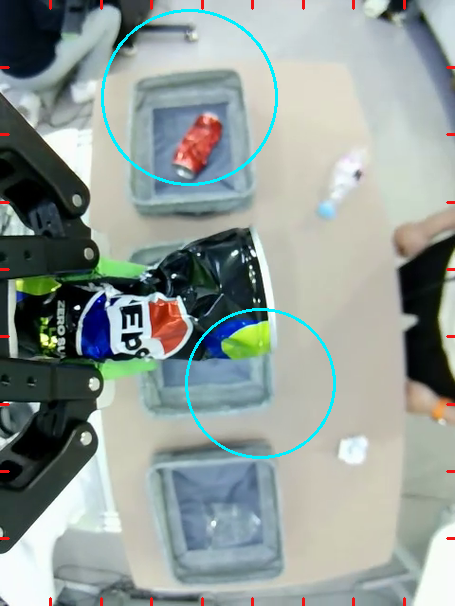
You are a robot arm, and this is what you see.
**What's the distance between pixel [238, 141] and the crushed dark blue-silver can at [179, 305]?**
roughly 0.605 m

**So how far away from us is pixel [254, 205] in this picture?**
roughly 0.641 m

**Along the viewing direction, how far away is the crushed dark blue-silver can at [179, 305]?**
roughly 0.119 m

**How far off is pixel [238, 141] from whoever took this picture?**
roughly 0.633 m

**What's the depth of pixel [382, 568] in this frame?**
roughly 1.431 m

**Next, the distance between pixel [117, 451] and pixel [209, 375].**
roughly 0.239 m

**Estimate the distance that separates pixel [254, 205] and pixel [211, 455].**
roughly 0.459 m

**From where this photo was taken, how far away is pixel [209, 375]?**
roughly 0.614 m

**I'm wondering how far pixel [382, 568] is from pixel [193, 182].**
roughly 2.207 m

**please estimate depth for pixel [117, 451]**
roughly 0.612 m

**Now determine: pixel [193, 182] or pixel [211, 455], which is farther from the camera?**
pixel [193, 182]

